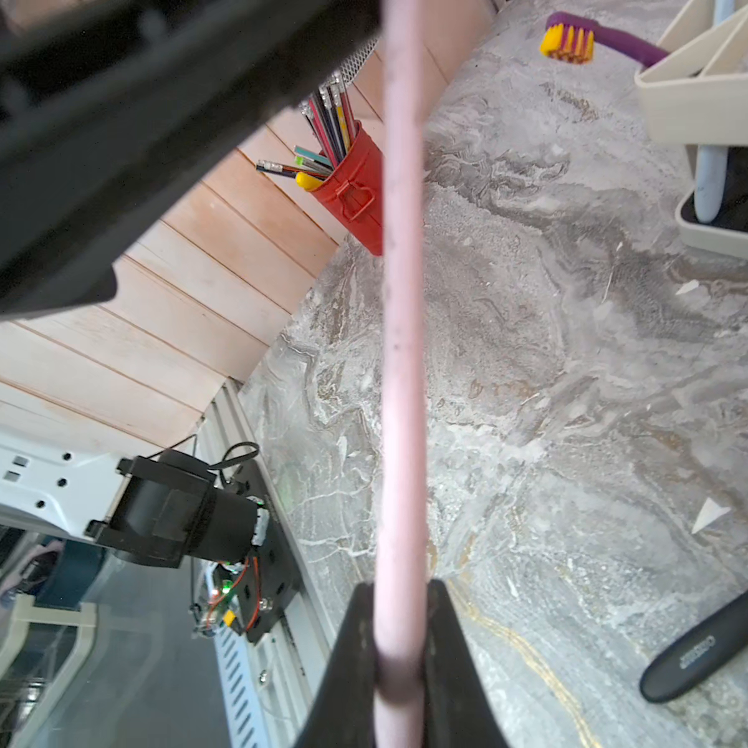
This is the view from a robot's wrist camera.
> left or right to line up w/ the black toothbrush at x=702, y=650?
right
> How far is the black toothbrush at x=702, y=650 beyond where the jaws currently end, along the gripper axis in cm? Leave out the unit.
5
